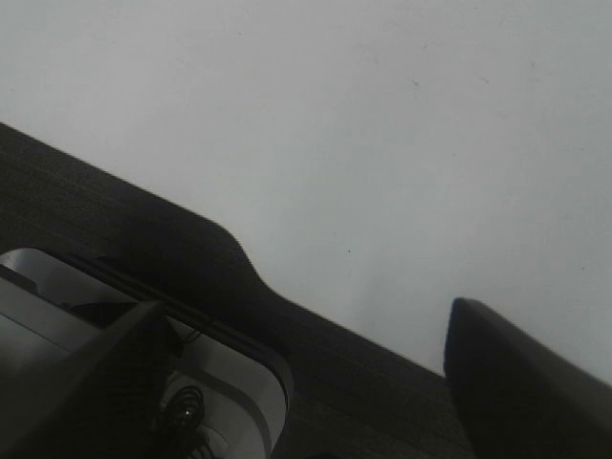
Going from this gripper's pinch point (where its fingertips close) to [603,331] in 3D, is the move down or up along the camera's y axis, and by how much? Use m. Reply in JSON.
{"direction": "down", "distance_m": 0.039}

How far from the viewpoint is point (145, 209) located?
3.550 feet

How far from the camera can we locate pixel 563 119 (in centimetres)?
29.9

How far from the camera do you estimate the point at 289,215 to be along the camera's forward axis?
0.307m

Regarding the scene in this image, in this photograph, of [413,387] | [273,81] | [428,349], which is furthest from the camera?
[413,387]

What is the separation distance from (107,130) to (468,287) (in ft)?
0.839

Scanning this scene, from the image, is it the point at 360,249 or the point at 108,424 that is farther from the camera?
the point at 360,249

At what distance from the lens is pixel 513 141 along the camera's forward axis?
11.82 inches

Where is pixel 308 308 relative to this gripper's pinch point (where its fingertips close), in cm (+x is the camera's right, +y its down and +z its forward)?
(0.1, 3.0, 18.1)

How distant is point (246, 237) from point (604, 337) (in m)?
0.223

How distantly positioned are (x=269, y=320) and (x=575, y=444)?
99.5cm

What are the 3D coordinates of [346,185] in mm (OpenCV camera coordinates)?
(26, -16, 306)

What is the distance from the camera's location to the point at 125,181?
32.4 cm

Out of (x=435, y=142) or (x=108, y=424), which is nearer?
(x=108, y=424)

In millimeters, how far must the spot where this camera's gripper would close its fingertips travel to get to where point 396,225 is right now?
190

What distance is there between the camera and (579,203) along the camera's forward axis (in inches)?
11.52

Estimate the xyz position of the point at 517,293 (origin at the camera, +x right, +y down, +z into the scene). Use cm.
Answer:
(12.7, 4.9, 28.9)

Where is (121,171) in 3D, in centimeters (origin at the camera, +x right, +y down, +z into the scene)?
(-12.3, -2.6, 32.1)

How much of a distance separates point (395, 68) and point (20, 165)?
1.088 meters

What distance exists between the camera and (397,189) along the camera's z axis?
0.303 meters

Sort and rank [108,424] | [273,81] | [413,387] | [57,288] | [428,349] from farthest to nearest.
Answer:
[413,387] > [57,288] > [273,81] > [428,349] > [108,424]

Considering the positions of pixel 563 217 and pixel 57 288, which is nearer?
pixel 563 217

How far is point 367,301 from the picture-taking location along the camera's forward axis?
0.296 meters

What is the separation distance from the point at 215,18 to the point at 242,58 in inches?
1.35

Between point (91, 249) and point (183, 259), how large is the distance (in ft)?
0.726

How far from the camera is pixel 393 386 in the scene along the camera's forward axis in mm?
1022

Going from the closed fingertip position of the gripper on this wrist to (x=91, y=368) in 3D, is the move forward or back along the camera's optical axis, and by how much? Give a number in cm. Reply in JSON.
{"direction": "back", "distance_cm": 3.6}
